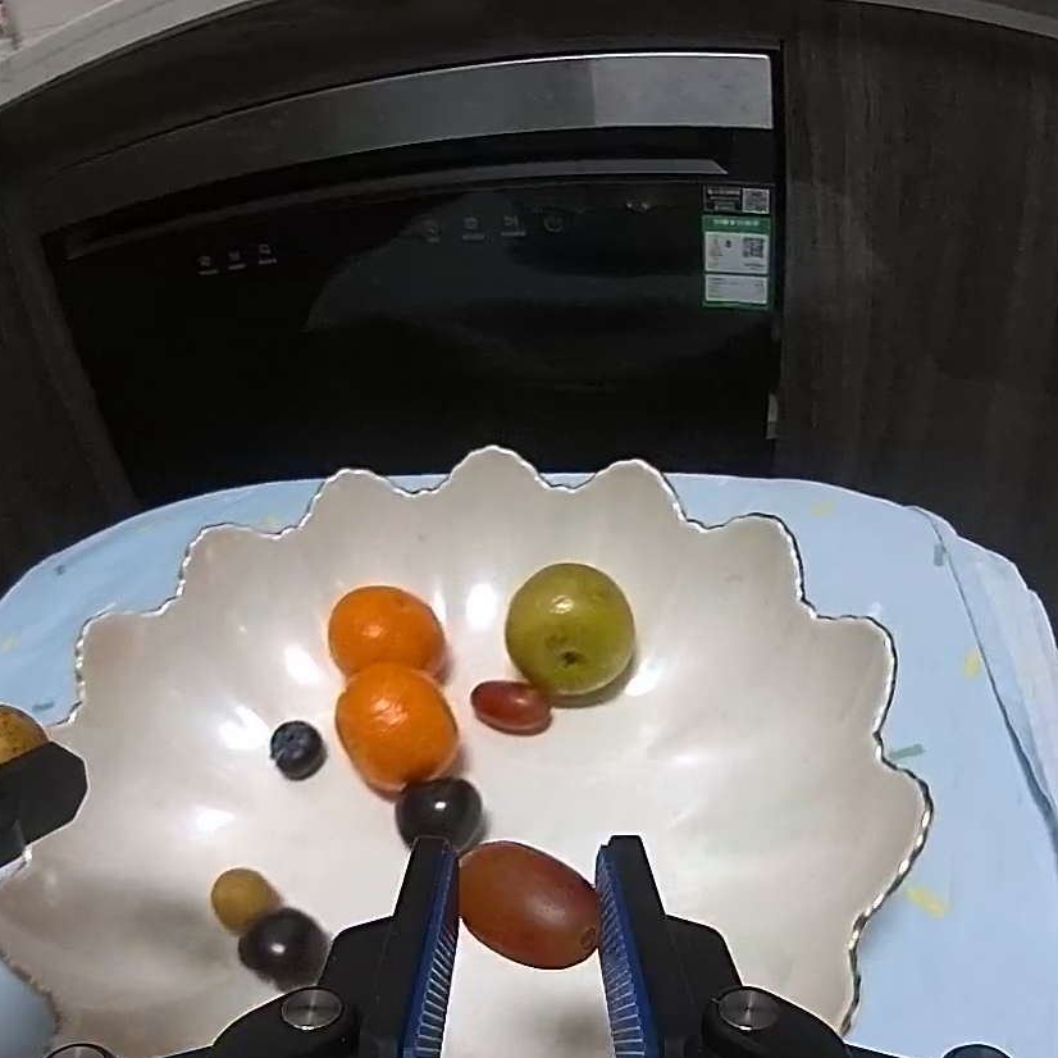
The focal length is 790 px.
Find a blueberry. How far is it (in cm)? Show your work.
Pixel: (446, 807)
Edge pixels: (396, 805), (483, 819)
Size in the image = √((483 - 396)² + (819 - 805)²) = 88 px
Real size ≈ 2.9 cm
Depth = focal length × real size / size in the image = 790 × 2.9 / 88 = 26.0 cm
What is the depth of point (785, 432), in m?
0.535
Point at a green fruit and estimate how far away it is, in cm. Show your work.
Pixel: (566, 623)
Edge pixels: (523, 584), (618, 678)
Size in the image = √((618 - 523)² + (678 - 584)²) = 134 px
Real size ≈ 4.8 cm
Depth = focal length × real size / size in the image = 790 × 4.8 / 134 = 28.3 cm
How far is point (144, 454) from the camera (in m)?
0.672
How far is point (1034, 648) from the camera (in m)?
0.286
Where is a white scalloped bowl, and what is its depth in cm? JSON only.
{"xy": [738, 749], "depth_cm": 26.2}
